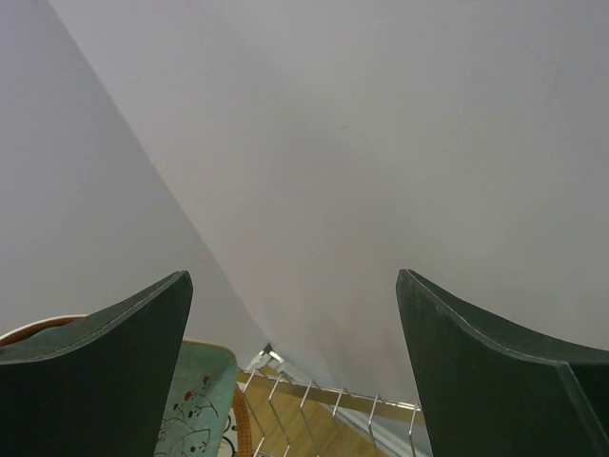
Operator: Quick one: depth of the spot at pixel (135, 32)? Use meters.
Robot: 0.416
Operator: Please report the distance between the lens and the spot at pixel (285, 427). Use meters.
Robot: 0.703
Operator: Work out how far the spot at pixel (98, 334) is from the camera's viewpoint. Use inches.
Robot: 3.4
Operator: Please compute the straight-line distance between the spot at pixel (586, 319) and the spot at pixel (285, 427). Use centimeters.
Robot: 57.8
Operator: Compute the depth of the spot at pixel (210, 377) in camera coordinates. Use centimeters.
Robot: 24.1
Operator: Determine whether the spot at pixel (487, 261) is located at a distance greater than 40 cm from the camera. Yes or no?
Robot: No
